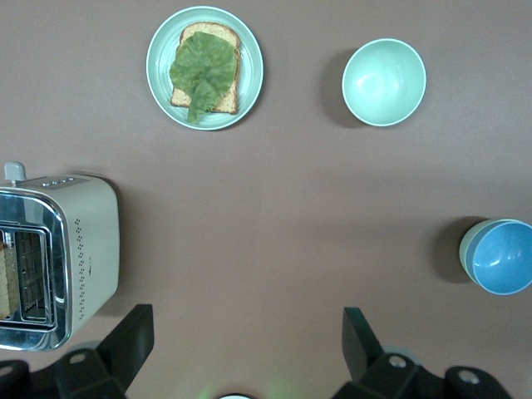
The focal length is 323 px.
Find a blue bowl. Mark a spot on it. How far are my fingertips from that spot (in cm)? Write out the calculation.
Where the fingertips would meet: at (248, 324), depth ≈ 16.4 cm
Blue bowl: at (500, 257), depth ≈ 60.5 cm
Ahead = object depth - fingertip depth = 60.5 - 16.4 = 44.1 cm
Right of the fingertips ≈ 45.0 cm
Down from the fingertips ≈ 4.1 cm
Distance = √(ahead² + right² + down²) = √(44.1² + 45.0² + 4.1²) = 63.1 cm
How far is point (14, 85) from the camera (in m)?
0.58
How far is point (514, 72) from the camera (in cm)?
56.1
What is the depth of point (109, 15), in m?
0.55
